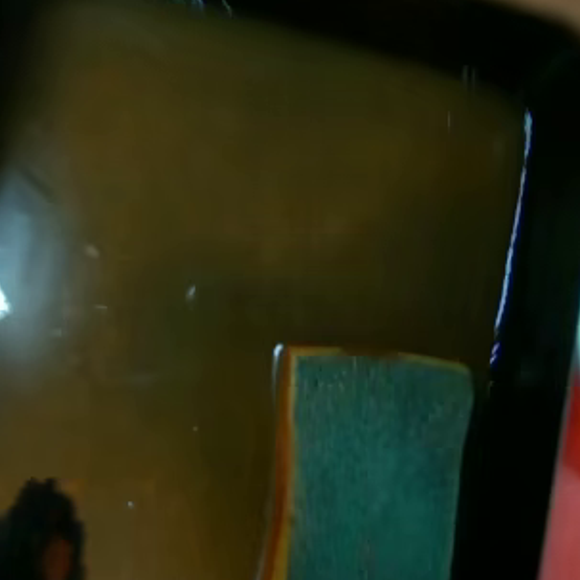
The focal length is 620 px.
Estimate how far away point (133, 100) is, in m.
0.191
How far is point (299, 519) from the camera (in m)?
0.176
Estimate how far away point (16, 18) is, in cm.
18.3
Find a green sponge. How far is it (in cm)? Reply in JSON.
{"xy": [374, 420], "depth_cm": 18.1}
